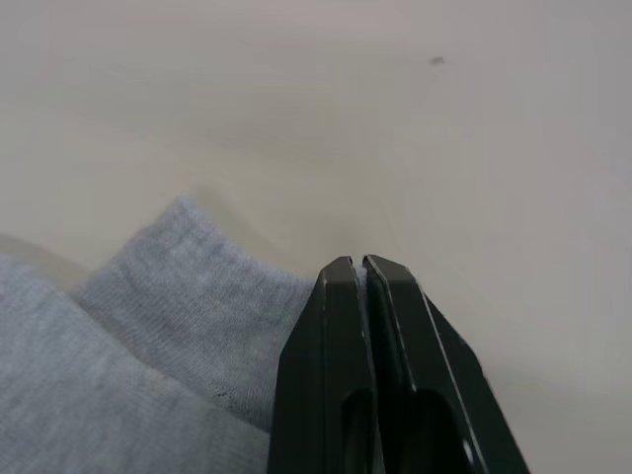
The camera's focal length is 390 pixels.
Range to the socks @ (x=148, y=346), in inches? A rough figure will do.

3 in.

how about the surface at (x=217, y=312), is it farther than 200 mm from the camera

No.

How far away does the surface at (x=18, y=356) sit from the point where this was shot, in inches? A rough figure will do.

3 in.

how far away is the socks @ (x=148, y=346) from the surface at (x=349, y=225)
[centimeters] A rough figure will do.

6 cm.

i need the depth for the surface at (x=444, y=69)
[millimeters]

133 mm.

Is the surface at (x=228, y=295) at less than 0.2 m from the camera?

Yes.

